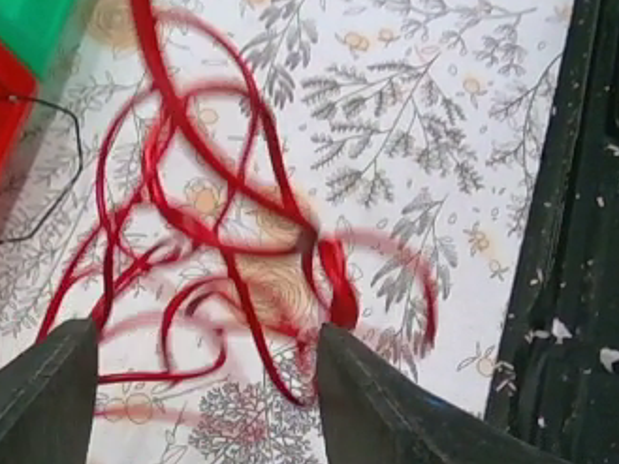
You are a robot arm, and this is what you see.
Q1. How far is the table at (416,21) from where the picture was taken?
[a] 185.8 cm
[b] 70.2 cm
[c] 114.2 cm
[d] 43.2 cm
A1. d

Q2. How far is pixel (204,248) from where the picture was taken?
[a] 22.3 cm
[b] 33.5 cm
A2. b

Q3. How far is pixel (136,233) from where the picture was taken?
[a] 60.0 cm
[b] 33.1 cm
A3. b

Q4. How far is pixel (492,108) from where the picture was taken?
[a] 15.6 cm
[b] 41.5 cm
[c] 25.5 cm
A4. b

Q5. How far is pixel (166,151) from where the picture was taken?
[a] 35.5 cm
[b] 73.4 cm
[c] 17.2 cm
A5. a

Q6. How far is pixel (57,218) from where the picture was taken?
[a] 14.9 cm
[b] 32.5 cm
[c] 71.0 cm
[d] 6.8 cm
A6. b

